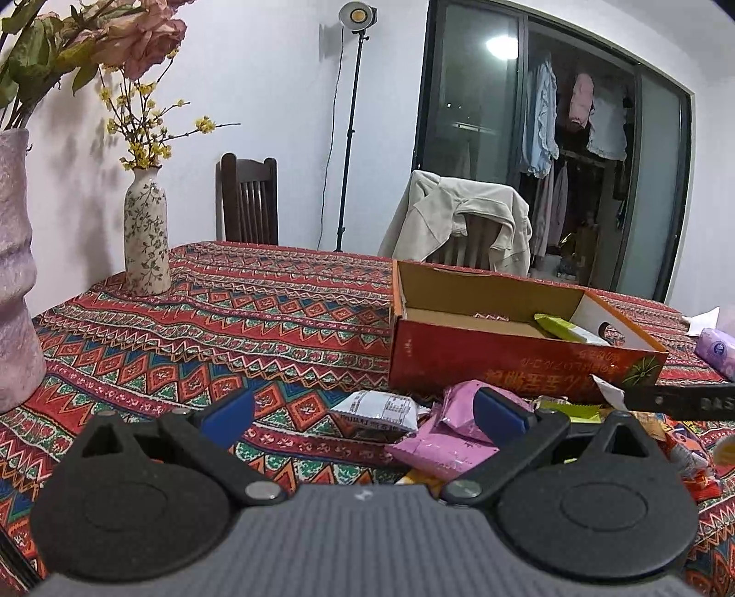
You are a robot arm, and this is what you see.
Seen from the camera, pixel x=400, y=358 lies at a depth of 29.8 cm.
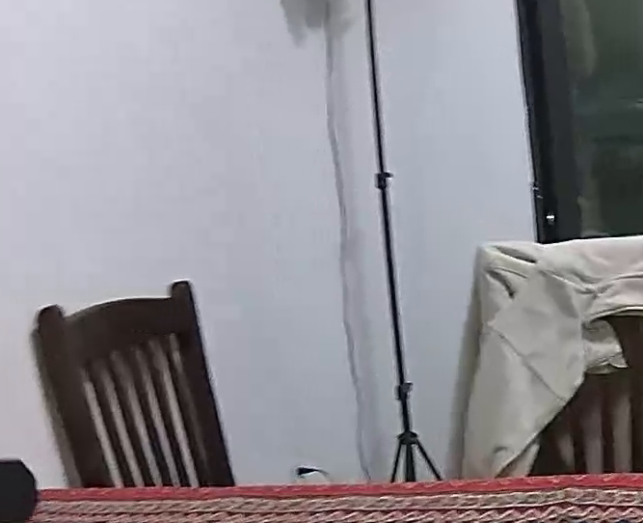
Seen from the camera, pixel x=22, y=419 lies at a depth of 93.2 cm.
